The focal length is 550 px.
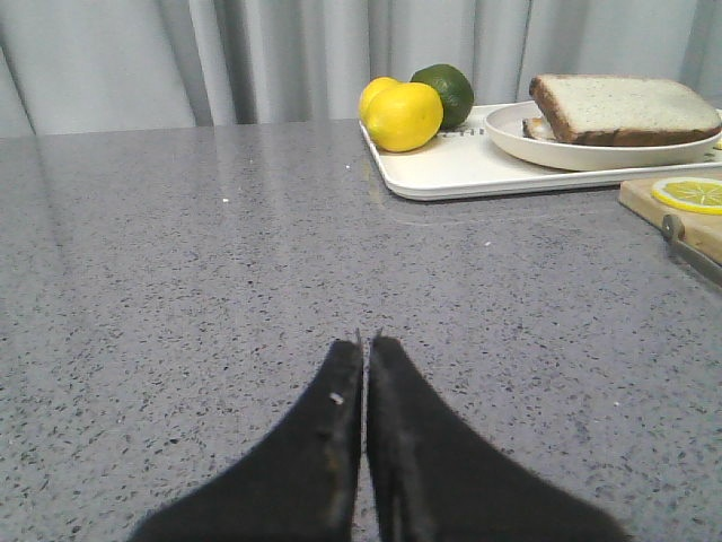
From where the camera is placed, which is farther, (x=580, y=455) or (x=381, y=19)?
(x=381, y=19)

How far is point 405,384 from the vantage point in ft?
0.316

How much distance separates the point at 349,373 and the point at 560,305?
203mm

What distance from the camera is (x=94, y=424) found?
0.722ft

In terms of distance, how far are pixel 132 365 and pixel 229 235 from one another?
0.470 feet

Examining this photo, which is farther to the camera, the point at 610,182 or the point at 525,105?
the point at 525,105

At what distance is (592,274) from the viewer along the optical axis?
0.308 meters

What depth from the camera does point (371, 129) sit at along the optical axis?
0.521 m

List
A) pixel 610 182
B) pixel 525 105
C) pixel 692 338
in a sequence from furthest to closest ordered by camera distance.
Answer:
pixel 525 105, pixel 610 182, pixel 692 338

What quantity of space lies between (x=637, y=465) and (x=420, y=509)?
0.158 meters

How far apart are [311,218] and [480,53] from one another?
0.427 meters

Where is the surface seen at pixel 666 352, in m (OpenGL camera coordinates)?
(0.132, -0.046, -0.242)

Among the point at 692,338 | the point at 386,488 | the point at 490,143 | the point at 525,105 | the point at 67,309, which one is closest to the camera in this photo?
the point at 386,488

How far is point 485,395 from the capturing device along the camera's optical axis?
0.728ft

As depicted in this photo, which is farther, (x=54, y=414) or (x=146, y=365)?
(x=146, y=365)

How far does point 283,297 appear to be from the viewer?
29.9cm

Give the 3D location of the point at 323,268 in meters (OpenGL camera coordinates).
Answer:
(-0.023, -0.013, -0.328)

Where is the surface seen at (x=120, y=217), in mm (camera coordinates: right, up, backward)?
(-185, 22, -426)

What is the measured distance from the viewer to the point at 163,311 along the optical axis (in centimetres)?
29.5

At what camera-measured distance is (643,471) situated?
187 mm

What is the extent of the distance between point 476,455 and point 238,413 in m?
0.165

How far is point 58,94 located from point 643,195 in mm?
641

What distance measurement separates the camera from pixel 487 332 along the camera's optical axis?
26.1 centimetres
